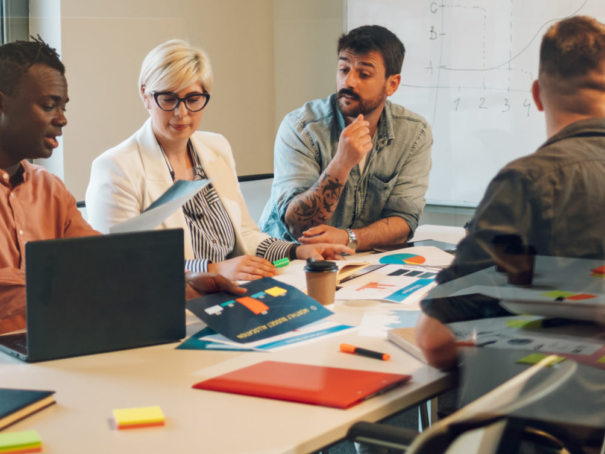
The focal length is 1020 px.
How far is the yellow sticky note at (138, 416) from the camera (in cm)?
163.8
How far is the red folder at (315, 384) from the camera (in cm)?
181.2
